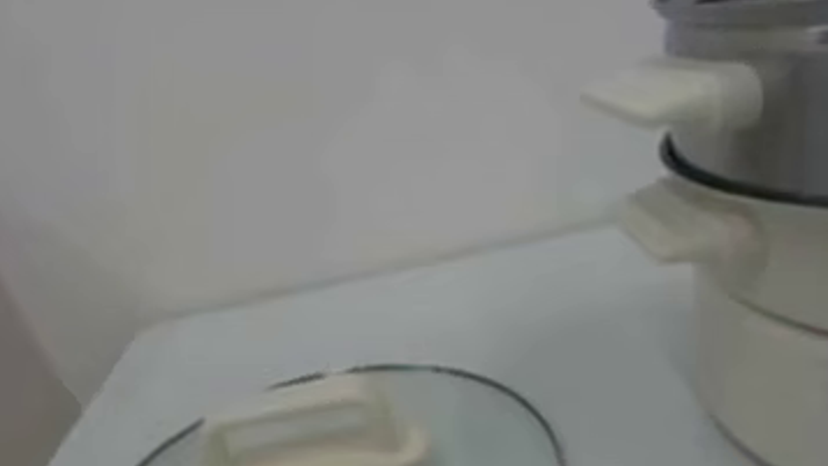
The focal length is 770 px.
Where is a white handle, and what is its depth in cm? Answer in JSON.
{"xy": [673, 91], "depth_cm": 29.4}
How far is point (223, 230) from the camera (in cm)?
72.7
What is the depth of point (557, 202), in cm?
69.7
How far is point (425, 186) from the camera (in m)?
0.698
